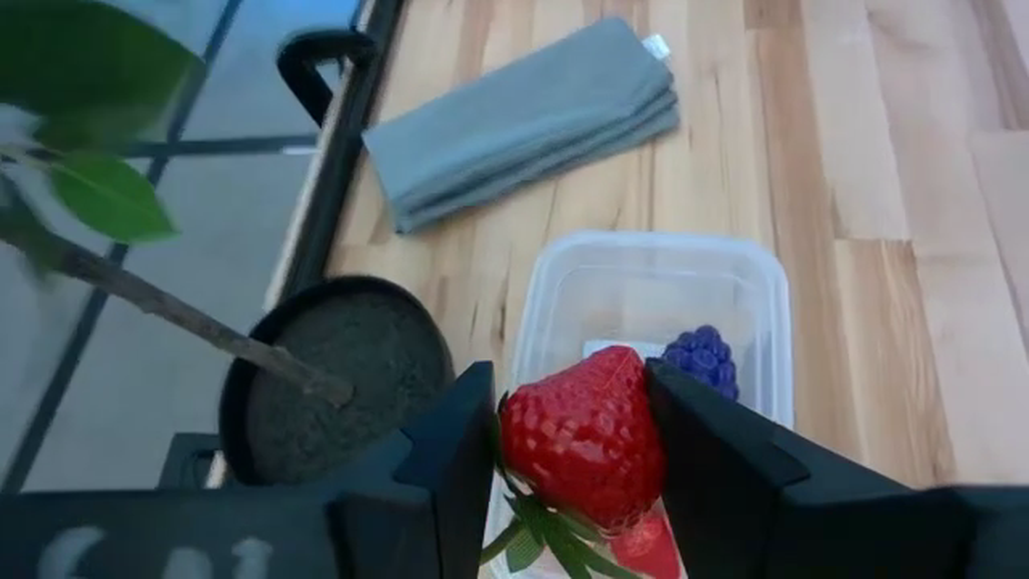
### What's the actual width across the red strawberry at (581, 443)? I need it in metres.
0.026

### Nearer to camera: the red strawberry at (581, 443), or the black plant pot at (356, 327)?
red strawberry

